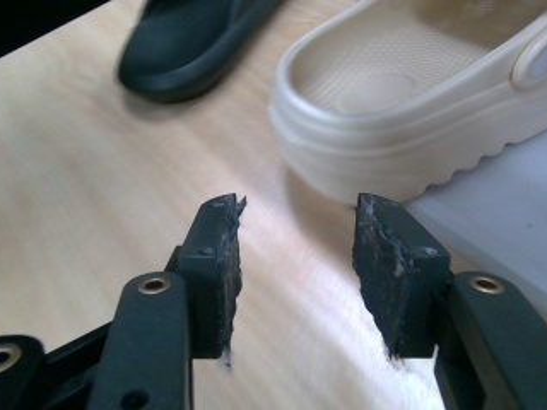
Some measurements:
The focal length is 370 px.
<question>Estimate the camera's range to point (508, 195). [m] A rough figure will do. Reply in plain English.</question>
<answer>The z-distance from the camera to point (508, 195) is 0.17 metres.</answer>
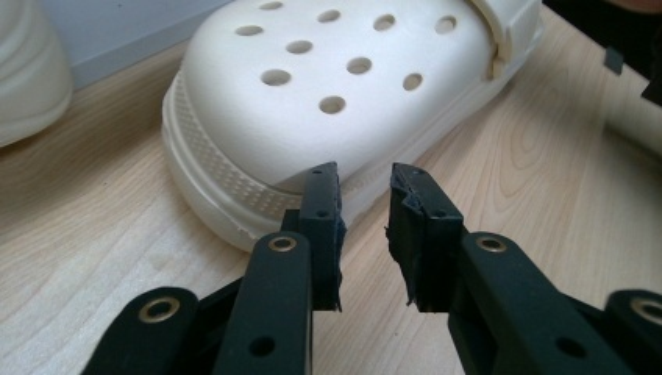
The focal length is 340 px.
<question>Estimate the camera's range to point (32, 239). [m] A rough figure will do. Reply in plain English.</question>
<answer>The z-distance from the camera to point (32, 239) is 0.12 metres.</answer>
